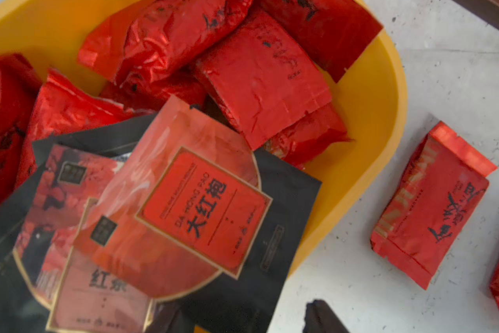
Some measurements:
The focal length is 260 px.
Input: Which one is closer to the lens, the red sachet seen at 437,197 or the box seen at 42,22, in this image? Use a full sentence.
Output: From the camera's viewpoint, the closer of the red sachet seen at 437,197 and the box seen at 42,22 is the box.
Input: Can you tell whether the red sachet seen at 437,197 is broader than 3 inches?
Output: No
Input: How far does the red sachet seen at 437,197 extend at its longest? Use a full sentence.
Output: The estimated length of the red sachet seen at 437,197 is 4.1 inches.
